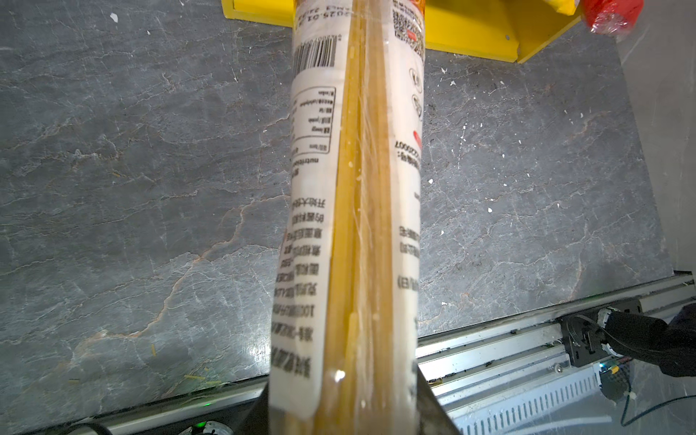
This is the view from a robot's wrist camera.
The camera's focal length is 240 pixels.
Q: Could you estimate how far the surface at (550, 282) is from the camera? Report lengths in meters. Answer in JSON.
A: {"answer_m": 0.402}
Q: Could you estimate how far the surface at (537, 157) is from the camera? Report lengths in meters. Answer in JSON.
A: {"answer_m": 0.437}
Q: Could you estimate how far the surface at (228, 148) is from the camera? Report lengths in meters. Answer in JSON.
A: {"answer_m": 0.285}
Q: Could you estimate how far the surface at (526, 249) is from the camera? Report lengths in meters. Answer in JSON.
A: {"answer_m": 0.397}
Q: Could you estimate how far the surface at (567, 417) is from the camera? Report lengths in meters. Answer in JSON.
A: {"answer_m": 0.370}
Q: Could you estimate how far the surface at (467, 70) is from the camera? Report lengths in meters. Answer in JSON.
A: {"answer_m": 0.418}
